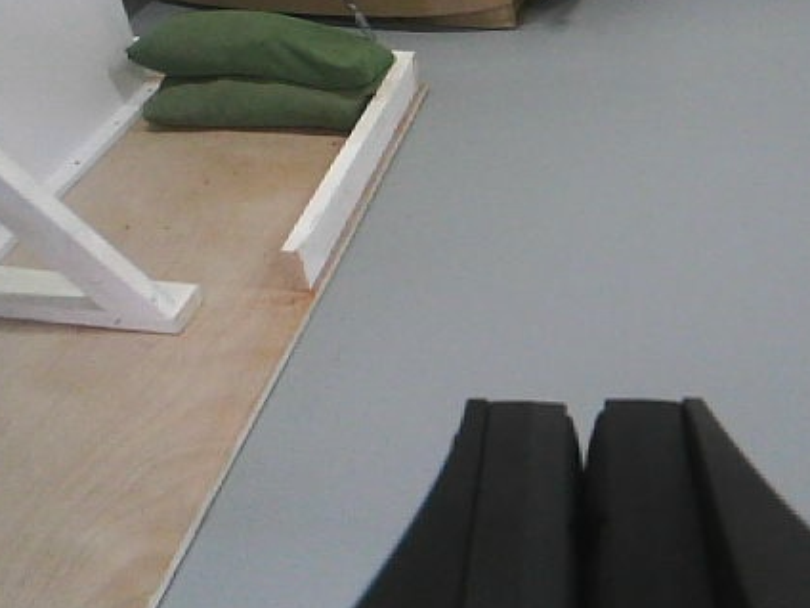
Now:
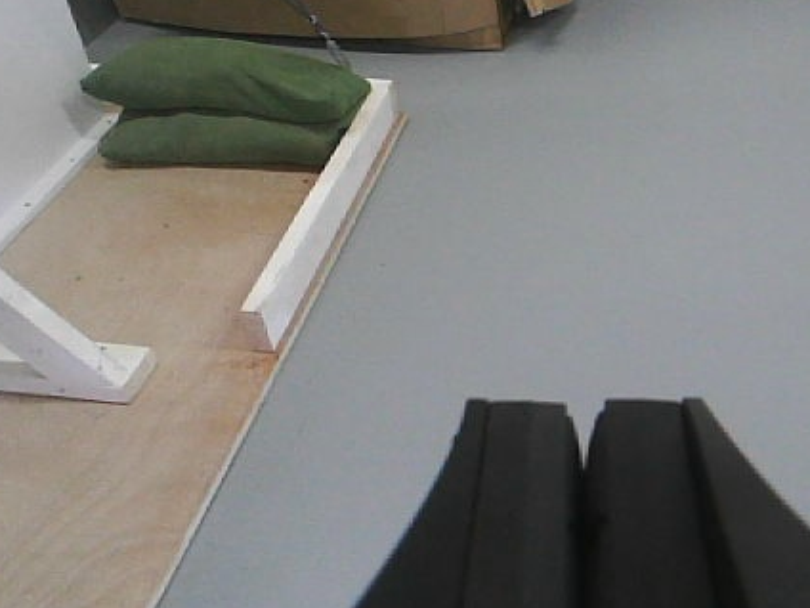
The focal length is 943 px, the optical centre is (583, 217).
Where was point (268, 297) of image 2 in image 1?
[305, 241]
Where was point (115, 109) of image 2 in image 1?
[157, 78]
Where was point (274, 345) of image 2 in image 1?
[310, 284]
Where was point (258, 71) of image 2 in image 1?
[292, 41]
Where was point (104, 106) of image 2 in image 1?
[146, 74]
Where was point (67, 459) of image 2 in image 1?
[125, 381]
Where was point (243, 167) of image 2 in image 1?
[276, 131]
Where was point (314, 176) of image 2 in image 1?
[342, 139]
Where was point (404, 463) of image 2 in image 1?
[431, 386]
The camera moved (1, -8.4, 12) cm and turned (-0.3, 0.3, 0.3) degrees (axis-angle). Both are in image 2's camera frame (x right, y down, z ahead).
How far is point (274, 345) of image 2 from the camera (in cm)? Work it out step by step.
Same point in image 1: (310, 284)
Lens distortion: small
With the camera's turn undone = (310, 284) rotated by (0.3, -0.3, -0.3) degrees = (305, 281)
Shift in y = 281 - 345 = -64 px
Pixels from centre = 281 - 217 = 64 px
Depth = (focal length · move down - pixels from centre · move ahead) / shift = (943 · (-8.4) - 64 · 12) / (-64) = (-7921.2 - 768) / (-64) = -8689.2 / (-64) = 135.8 cm
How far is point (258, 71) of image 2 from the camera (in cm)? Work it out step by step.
Same point in image 1: (292, 41)
Lens distortion: small
With the camera's turn undone = (292, 41) rotated by (0.3, -0.3, -0.3) degrees = (285, 37)
Shift in y = 37 - 71 = -34 px
Pixels from centre = 37 - 217 = -180 px
Depth = (focal length · move down - pixels from centre · move ahead) / shift = (943 · (-8.4) - (-180) · 12) / (-34) = (-7921.2 - (-2160)) / (-34) = -5761.2 / (-34) = 169.4 cm
